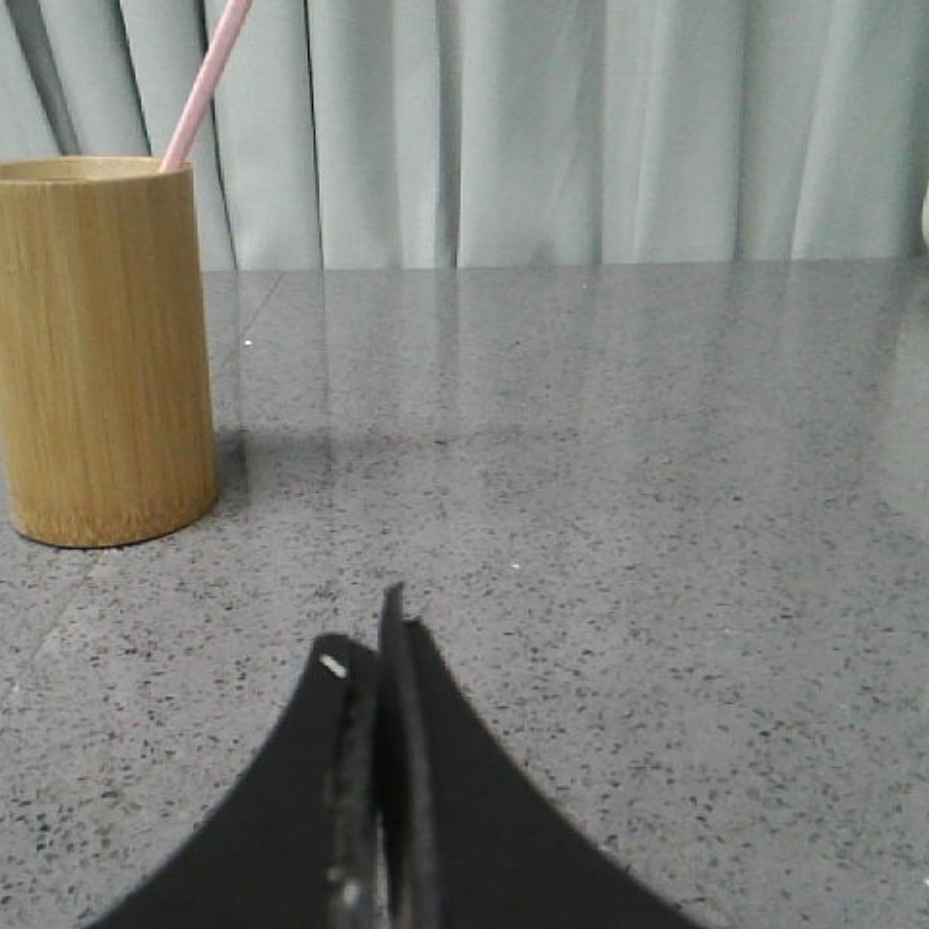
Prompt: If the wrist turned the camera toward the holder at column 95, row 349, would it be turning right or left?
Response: Left.

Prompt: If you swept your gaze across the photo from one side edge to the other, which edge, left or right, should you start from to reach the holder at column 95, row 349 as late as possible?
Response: Right.

